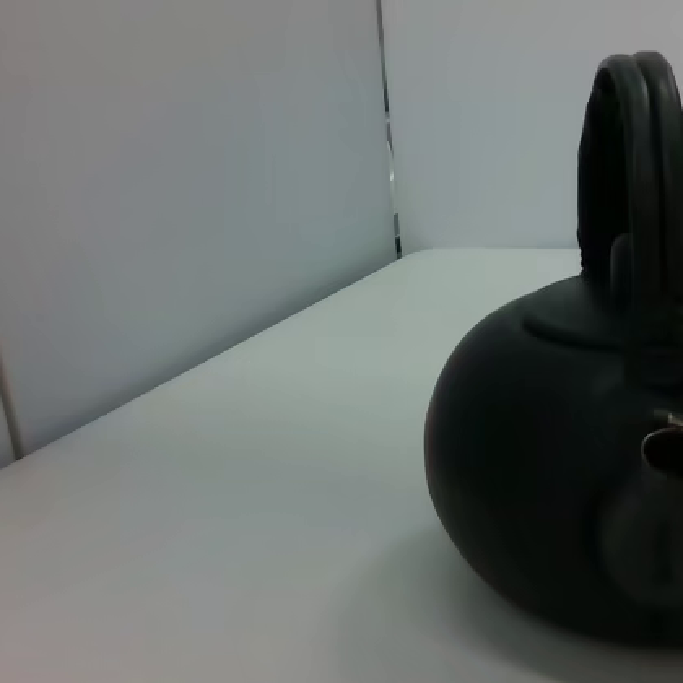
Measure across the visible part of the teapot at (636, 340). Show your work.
True size ~ 15.4 cm
Opposite edges: (636, 54), (636, 643)
Size in pixels = 643 - 54 = 589 px
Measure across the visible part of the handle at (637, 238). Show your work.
True size ~ 8.5 cm
Opposite edges: (620, 56), (651, 385)
Size in pixels = sqrt((651 - 620)**2 + (385 - 56)**2) = 330 px
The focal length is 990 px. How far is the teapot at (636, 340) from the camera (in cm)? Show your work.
Depth = focal length * true size / size in pixels = 990 * 15.4 / 589 = 25.9 cm
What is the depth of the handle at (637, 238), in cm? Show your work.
Depth = focal length * true size / size in pixels = 990 * 8.5 / 330 = 25.5 cm
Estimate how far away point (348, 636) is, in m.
0.301
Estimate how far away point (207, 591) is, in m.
0.336
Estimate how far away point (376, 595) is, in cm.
32.1
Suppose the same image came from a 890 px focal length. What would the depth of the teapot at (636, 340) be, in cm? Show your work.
Depth = focal length * true size / size in pixels = 890 * 15.4 / 589 = 23.3 cm
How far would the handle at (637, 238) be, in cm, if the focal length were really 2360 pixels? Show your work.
Depth = focal length * true size / size in pixels = 2360 * 8.5 / 330 = 60.8 cm
